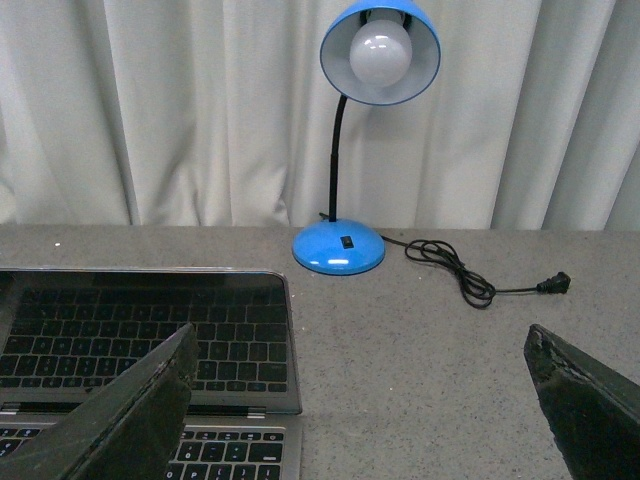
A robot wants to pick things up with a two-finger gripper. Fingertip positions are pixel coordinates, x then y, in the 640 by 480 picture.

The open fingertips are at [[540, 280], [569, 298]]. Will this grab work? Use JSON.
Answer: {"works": true}

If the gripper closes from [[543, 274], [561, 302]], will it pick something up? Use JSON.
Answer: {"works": true}

